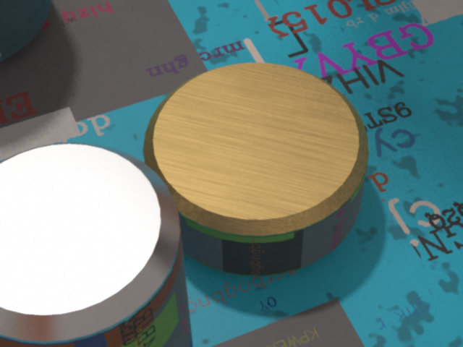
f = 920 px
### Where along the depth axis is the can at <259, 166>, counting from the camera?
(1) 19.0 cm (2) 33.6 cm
2

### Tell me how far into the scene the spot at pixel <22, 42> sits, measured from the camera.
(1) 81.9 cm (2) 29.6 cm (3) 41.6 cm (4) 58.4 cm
3

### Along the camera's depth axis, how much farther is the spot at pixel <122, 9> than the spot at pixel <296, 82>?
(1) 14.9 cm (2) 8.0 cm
2

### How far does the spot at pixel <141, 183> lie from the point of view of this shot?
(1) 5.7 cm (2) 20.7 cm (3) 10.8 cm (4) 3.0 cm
2

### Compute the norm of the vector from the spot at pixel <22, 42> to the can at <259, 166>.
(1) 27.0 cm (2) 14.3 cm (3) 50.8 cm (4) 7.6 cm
2

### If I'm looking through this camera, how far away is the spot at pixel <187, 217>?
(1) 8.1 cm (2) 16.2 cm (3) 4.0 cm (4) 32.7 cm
4

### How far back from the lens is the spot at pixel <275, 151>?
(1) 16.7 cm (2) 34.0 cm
2

